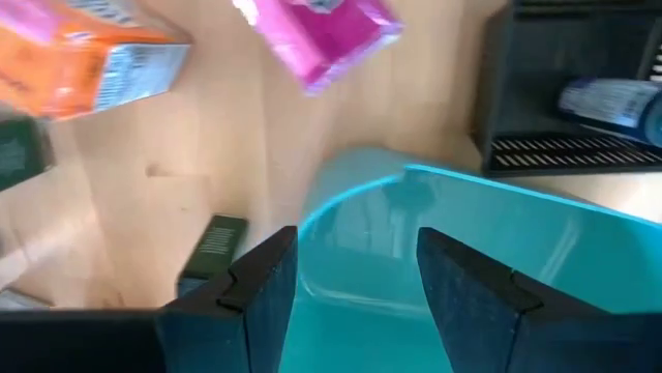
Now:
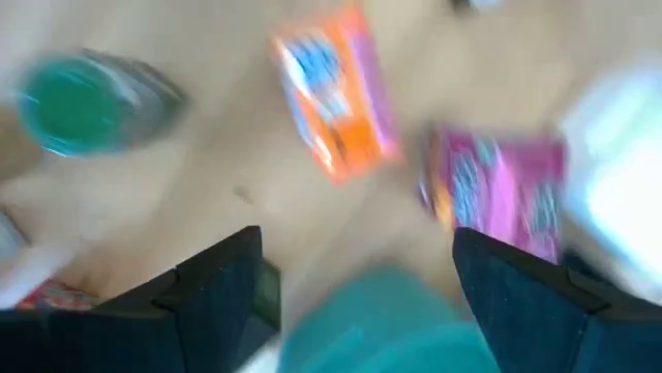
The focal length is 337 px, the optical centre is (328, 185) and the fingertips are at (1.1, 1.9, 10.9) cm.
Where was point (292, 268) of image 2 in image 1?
[255, 213]
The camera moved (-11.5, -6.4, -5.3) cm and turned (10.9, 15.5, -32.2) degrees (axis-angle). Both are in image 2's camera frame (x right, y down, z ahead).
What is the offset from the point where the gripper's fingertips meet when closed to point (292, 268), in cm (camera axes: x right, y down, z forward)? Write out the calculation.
In image 1: (255, 213)
Lens distortion: small
Corrected for the turn = (255, 213) rotated by (-10.9, -15.5, 32.2) degrees = (129, 206)
Shift in x = 129 - 292 = -163 px
Pixels from centre = 129 - 328 = -199 px
Depth = (focal length * move right - pixels from centre * move ahead) / shift = (337 * (-11.5) - (-199) * (-5.3)) / (-163) = (-3875.5 - 1054.7) / (-163) = -4930.2 / (-163) = 30.2 cm
Right of the camera = (x - centre x) * depth / focal length = (292 - 328) * 30.2 / 337 = -3.2 cm
Down from the camera = (y - centre y) * depth / focal length = (268 - 185) * 30.2 / 337 = 7.4 cm
Offset = (right, down, depth) - fingertips = (-3.2, 7.4, 30.2) - (1.1, 1.9, 10.9) = (-4.3, 5.5, 19.3) cm
Between the fingers? no
